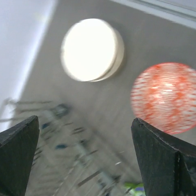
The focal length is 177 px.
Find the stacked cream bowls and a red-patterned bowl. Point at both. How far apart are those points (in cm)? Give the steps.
Stacked cream bowls: pixel (90, 49), depth ≈ 32.9 cm
Red-patterned bowl: pixel (170, 96), depth ≈ 28.8 cm
Offset in the image plane ≈ 15.7 cm
Depth offset = 32.9 - 28.8 = 4.1 cm
Total distance = √(offset in the image plane² + depth offset²) = √(15.7² + 4.1²) = 16.2 cm
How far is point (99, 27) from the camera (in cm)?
31.7
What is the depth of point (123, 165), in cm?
38.5
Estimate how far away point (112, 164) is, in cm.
40.1
